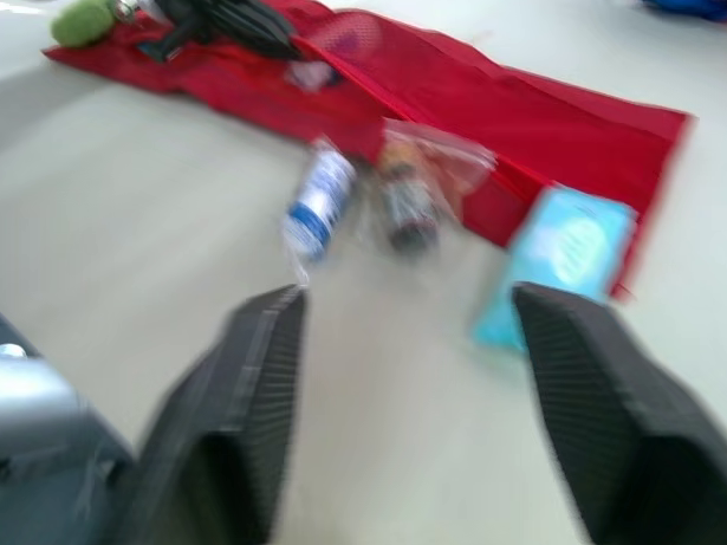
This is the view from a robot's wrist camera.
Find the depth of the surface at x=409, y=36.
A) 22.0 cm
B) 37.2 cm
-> B
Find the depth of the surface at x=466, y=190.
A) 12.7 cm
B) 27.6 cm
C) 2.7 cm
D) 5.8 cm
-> B
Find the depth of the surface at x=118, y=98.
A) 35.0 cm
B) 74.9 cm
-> A
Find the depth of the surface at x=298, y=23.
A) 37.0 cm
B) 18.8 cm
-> A
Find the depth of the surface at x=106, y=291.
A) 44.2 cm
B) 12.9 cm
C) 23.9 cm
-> C
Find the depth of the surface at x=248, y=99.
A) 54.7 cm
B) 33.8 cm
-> B
